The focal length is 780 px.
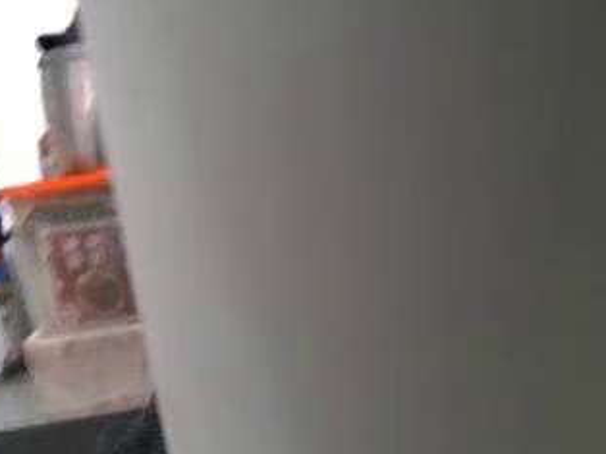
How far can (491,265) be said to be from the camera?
49 mm

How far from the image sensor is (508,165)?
0.047m

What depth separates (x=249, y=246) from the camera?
0.053 meters

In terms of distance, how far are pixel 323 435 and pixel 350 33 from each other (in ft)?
0.091

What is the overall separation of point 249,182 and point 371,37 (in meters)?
0.012

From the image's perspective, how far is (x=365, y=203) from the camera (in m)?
0.050

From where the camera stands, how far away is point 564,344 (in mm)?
50

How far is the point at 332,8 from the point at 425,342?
22 mm

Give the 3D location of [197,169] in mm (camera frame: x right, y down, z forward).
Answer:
(-7, -4, 54)

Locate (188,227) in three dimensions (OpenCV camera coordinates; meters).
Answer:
(-0.008, 0.000, 0.056)

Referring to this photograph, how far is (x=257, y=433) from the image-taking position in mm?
58

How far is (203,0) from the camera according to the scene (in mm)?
50

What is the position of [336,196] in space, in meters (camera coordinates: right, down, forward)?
(0.002, -0.002, 0.050)

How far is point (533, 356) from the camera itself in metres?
0.050

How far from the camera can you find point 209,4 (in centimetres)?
5.0
